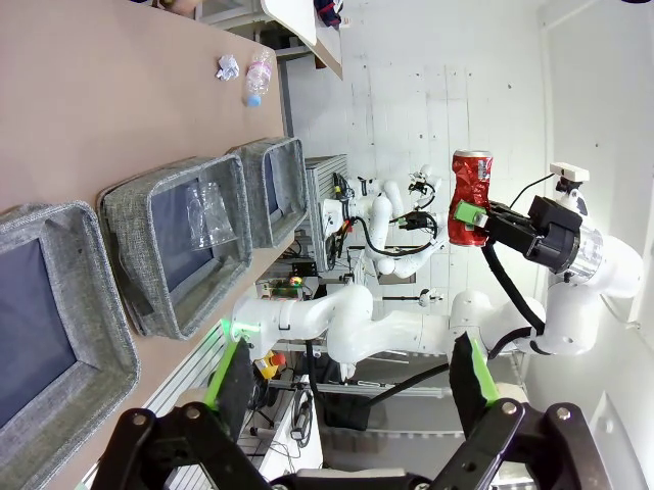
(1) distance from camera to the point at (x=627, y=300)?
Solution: About 174.2 centimeters.
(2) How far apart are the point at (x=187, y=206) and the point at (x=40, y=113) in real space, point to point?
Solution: It's about 31.9 centimeters.
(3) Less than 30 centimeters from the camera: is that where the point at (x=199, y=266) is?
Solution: No.
